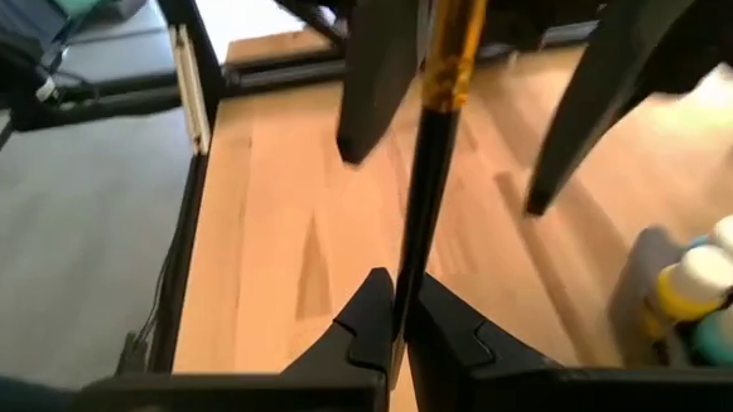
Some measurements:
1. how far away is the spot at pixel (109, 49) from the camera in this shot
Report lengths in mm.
2607 millimetres
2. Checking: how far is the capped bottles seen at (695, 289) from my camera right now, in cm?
23.5 centimetres
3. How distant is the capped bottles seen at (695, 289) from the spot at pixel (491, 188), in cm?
21.1 centimetres
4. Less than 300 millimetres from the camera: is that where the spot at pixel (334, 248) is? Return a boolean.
False
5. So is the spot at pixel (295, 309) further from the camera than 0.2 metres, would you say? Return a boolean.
True
